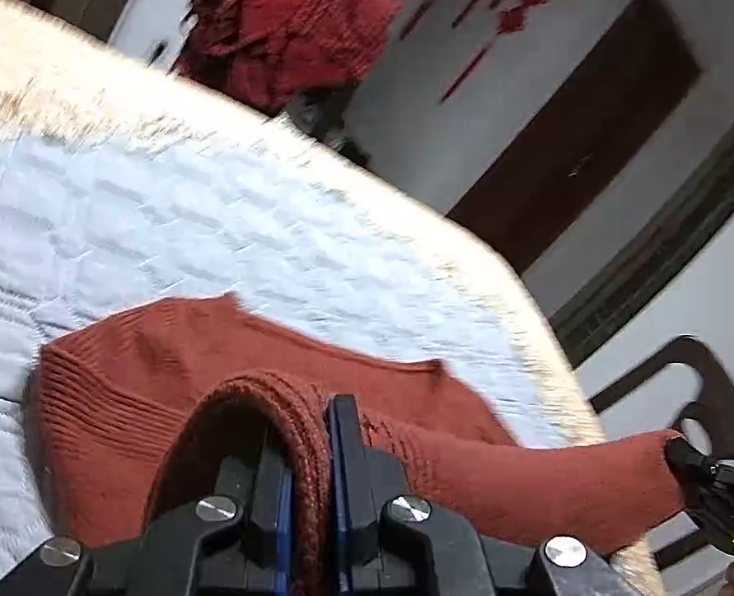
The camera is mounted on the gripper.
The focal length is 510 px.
### Which is the more distant of pixel column 304, row 77 and pixel column 549, row 222?
Pixel column 549, row 222.

### How far away does pixel column 564, row 258 sit from the point where this was shot in metres?
That's 2.92m.

### I'm trying to figure out if pixel column 55, row 374 or pixel column 518, row 144 is closer to the camera. Which?
Pixel column 55, row 374 sits closer.

### Pixel column 97, row 524 is how far from the camera in metres?
Pixel column 97, row 524 sits about 0.15m away.

